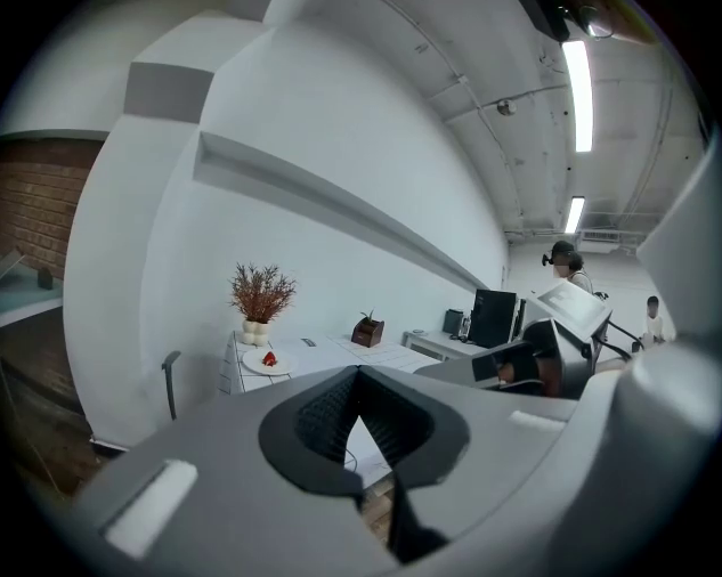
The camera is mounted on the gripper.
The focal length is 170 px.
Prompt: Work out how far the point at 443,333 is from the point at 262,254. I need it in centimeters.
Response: 171.0

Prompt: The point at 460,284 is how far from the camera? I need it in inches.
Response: 78.3

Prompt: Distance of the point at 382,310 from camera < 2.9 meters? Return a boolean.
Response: True

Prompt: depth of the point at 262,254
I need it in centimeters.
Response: 69.8

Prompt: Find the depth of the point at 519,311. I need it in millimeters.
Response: 1282

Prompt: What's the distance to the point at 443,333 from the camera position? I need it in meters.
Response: 1.644

